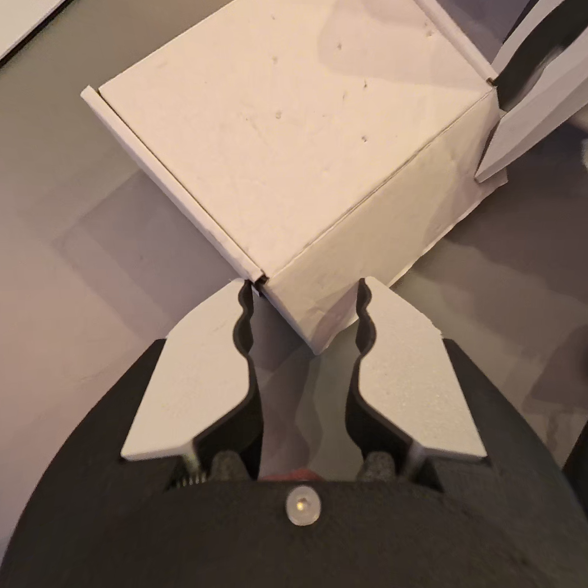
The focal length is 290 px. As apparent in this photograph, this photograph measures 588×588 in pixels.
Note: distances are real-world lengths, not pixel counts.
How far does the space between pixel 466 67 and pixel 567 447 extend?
223mm

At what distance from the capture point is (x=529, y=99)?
0.132m

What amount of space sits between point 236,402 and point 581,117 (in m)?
0.195

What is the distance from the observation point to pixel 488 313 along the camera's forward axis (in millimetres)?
179

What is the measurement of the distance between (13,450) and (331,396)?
164 millimetres

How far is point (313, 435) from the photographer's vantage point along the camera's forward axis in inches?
6.31

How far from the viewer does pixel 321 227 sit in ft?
0.403

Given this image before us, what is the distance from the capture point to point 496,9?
0.704 feet

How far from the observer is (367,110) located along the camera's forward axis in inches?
5.20

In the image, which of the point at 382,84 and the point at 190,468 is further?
the point at 382,84

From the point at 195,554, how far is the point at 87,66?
0.249 meters

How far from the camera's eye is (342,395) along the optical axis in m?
0.165

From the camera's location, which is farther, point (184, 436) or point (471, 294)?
point (471, 294)

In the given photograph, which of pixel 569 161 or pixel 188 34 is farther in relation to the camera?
pixel 569 161

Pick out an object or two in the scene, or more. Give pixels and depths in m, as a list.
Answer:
- grey table [54, 276]: 0.164 m

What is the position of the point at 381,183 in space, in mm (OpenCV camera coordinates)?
(39, -48, 128)

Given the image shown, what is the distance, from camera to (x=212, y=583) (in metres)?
0.040

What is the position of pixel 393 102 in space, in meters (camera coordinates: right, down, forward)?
(0.046, -0.087, 0.134)
